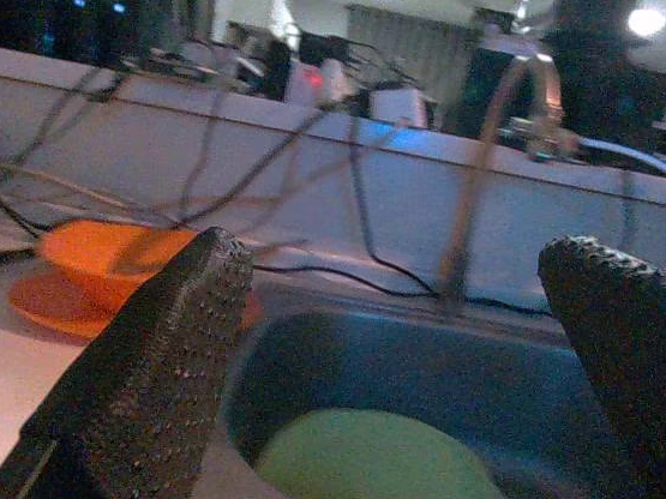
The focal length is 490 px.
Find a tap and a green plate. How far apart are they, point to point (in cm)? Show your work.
Tap: pixel (546, 90), depth ≈ 45.1 cm
Green plate: pixel (379, 462), depth ≈ 45.9 cm
Gap in the image plane ≈ 38.5 cm
Depth gap = 45.9 - 45.1 = 0.8 cm
Straight-line distance = √(gap in the image plane² + depth gap²) = √(38.5² + 0.8²) = 38.5 cm
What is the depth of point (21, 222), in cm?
62.2
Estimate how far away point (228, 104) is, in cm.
63.0
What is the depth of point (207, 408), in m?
0.08
